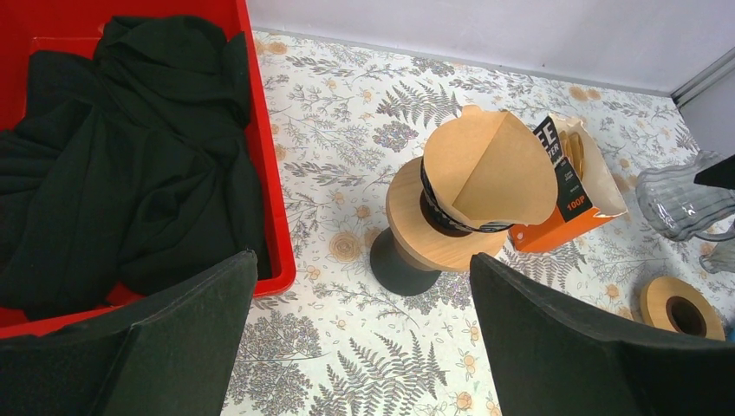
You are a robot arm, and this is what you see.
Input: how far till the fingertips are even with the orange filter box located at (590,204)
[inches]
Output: About 7.4 inches.
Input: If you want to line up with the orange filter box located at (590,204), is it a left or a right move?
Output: Right.
